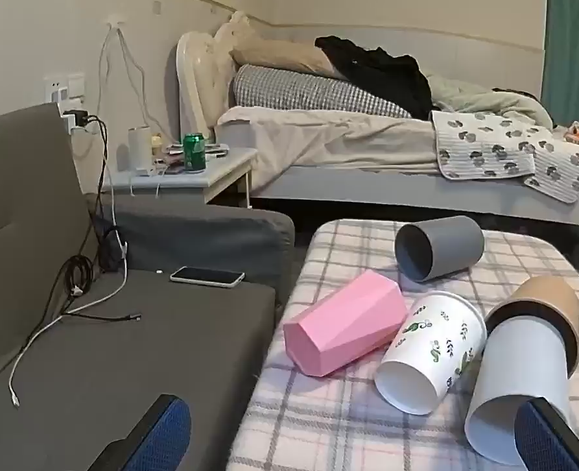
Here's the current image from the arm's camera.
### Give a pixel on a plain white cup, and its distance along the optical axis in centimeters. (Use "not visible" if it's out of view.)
(x=519, y=385), 20 cm

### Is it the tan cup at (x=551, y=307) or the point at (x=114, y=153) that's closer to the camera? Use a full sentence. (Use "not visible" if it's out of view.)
Of the point at (x=114, y=153) and the tan cup at (x=551, y=307), the one nearer the lens is the tan cup at (x=551, y=307).

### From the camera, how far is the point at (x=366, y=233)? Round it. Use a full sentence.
The point at (x=366, y=233) sits 61 cm from the camera.

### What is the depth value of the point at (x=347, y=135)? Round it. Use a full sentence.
The scene depth at the point at (x=347, y=135) is 152 cm.

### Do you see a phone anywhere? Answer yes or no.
yes

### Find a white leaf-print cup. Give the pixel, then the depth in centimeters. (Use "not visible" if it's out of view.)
(x=431, y=352), 26 cm

